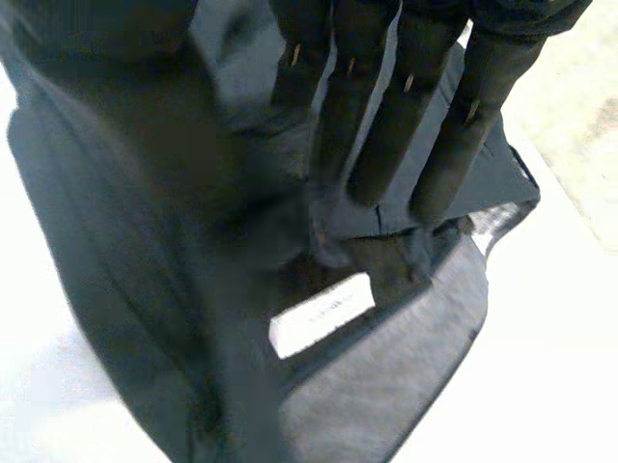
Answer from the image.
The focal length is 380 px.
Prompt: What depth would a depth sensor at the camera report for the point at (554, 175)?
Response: Looks like 63 cm.

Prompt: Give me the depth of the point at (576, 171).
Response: About 61 cm.

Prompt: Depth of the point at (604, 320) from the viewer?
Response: 42 cm, roughly.

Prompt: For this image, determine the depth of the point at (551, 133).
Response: 63 cm or so.

